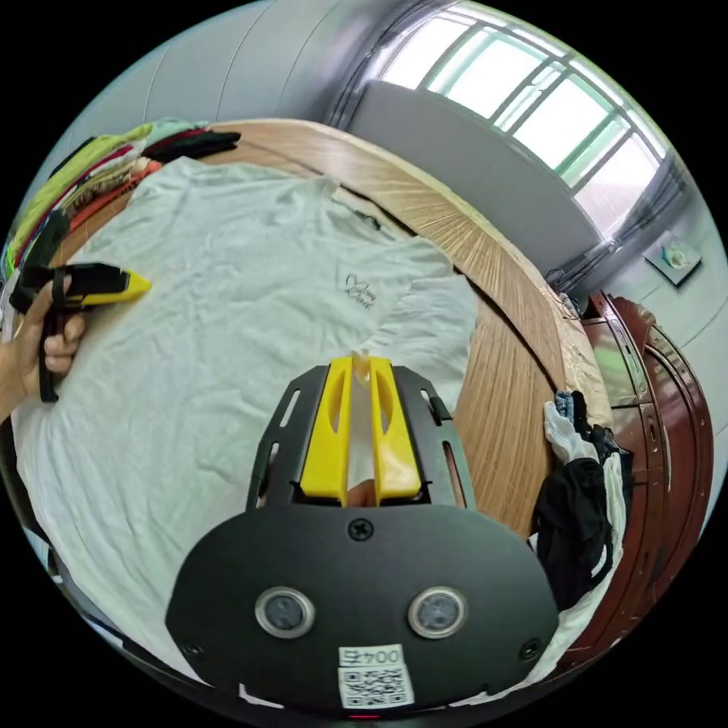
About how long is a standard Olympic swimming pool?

50 metres

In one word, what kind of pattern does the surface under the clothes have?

Wood-grain

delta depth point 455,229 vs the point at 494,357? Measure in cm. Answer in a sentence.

The difference in camera distance, point 455,229 minus the point at 494,357, is 20.5 centimetres.

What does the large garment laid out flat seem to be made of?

Soft fabric, likely cotton

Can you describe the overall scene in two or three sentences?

A pale t-shirt is spread out on a wood-patterned surface, with piles of other clothes to the left and right. A black and yellow gripper is in the foreground, and a hand holds a similar tool at the left. A bright window, grey walls and dark red furniture are in the background.

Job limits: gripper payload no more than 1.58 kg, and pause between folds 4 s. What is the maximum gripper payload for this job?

1.58 kg

